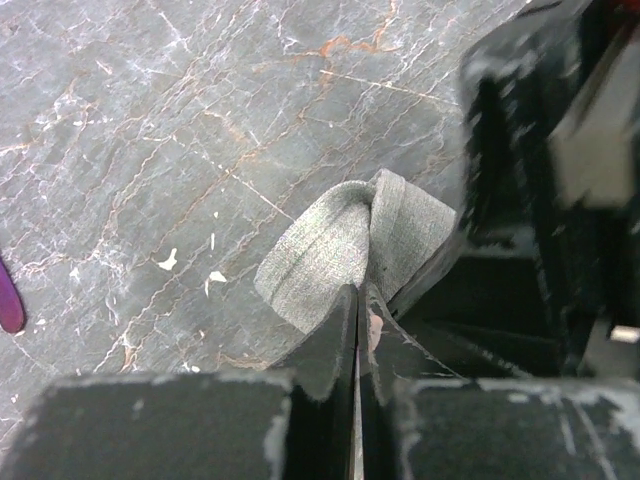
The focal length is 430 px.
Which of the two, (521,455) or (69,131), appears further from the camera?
(69,131)

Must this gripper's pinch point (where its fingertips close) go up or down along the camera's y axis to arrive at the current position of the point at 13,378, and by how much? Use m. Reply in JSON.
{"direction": "down", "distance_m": 0.044}

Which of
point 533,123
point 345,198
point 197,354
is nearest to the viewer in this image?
point 533,123

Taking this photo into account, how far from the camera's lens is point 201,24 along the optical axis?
241 millimetres

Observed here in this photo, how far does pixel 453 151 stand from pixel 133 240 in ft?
0.527

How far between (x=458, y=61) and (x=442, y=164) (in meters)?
0.058

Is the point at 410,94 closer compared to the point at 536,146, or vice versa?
the point at 536,146

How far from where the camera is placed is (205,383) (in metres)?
0.035

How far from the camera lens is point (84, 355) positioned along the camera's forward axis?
0.684ft

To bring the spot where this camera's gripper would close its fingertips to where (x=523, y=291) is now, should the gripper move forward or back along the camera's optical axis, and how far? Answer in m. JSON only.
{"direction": "back", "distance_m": 0.057}

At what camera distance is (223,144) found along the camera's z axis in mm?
223

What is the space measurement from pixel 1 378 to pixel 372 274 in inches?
7.03

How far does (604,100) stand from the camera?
0.152ft

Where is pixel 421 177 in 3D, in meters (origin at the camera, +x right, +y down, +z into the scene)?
(0.049, -0.030, 0.205)

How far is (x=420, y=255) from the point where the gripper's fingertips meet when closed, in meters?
0.036

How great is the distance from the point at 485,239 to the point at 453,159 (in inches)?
5.11

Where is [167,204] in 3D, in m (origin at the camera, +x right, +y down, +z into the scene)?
(-0.074, -0.017, 0.220)

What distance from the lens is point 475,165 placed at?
7.2cm

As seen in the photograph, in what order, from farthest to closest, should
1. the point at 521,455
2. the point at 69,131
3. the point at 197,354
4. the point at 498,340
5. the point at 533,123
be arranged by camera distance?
1. the point at 69,131
2. the point at 197,354
3. the point at 498,340
4. the point at 533,123
5. the point at 521,455

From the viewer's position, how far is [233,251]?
21.0 centimetres

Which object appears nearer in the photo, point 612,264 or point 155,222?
point 612,264

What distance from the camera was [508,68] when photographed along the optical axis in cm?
5.8

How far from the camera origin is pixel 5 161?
9.36 inches

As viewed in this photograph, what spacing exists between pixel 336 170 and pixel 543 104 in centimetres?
15.7

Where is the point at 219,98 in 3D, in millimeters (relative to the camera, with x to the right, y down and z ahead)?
(-51, -73, 229)

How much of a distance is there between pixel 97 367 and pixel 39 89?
15.1 centimetres

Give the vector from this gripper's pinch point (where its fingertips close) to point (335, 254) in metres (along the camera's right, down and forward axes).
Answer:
(-0.008, -0.014, 0.009)
